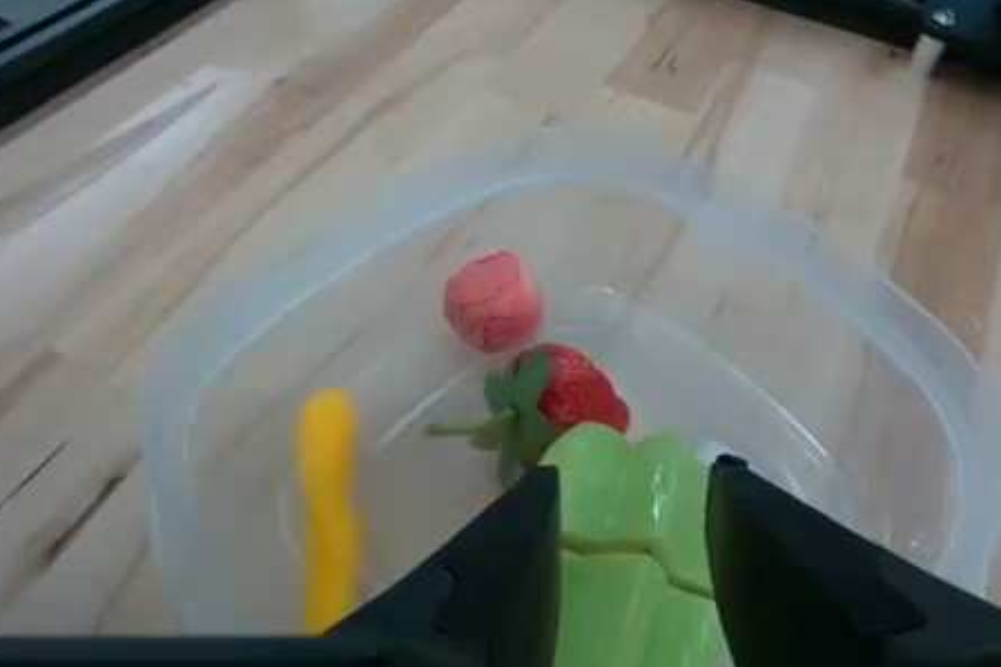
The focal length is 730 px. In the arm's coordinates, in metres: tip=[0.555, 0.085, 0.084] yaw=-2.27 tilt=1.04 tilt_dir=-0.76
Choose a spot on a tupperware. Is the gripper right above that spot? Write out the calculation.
Tupperware: at (912, 440)
Spot straight below the gripper: (594, 595)
Offset right in the picture ≈ 0.106 m
Offset up in the picture ≈ 0.070 m
Picture right, in the arm's axes = (cos(yaw), sin(yaw)) = (cos(-2.27), sin(-2.27)) = (-0.644, -0.765)
Picture up, in the arm's axes = (-sin(yaw), cos(yaw)) = (0.765, -0.644)
Move = offset right * picture right + offset up * picture up = 0.106 * (-0.644, -0.765) + 0.070 * (0.765, -0.644) = (-0.015, -0.126) m
Goal = tip + move = (0.555, 0.085) + (-0.015, -0.126) = (0.540, -0.041) m
Length of the move = sqrt((-0.015)^2 + (-0.126)^2) = 0.127 m
Lined up (within 0.02 m)? 0.127 >= 0.02, so no
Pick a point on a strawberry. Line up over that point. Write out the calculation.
Strawberry: at (560, 391)
Spot straight below the gripper: (594, 595)
Offset right in the picture ≈ -0.006 m
Offset up in the picture ≈ 0.054 m
Picture right, in the arm's axes = (cos(yaw), sin(yaw)) = (cos(-2.27), sin(-2.27)) = (-0.644, -0.765)
Picture up, in the arm's axes = (-sin(yaw), cos(yaw)) = (0.765, -0.644)
Move = offset right * picture right + offset up * picture up = -0.006 * (-0.644, -0.765) + 0.054 * (0.765, -0.644) = (0.045, -0.030) m
Goal = tip + move = (0.555, 0.085) + (0.045, -0.030) = (0.600, 0.055) m
Length of the move = sqrt(0.045^2 + (-0.030)^2) = 0.054 m
Lined up to begin with (within 0.02 m)? 0.054 >= 0.02, so no
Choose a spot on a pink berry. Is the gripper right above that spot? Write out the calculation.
Pink berry: at (493, 300)
Spot straight below the gripper: (594, 595)
Offset right in the picture ≈ -0.025 m
Offset up in the picture ≈ 0.093 m
Picture right, in the arm's axes = (cos(yaw), sin(yaw)) = (cos(-2.27), sin(-2.27)) = (-0.644, -0.765)
Picture up, in the arm's axes = (-sin(yaw), cos(yaw)) = (0.765, -0.644)
Move = offset right * picture right + offset up * picture up = -0.025 * (-0.644, -0.765) + 0.093 * (0.765, -0.644) = (0.087, -0.041) m
Goal = tip + move = (0.555, 0.085) + (0.087, -0.041) = (0.642, 0.044) m
Length of the move = sqrt(0.087^2 + (-0.041)^2) = 0.096 m
Lined up (within 0.02 m)? 0.096 >= 0.02, so no
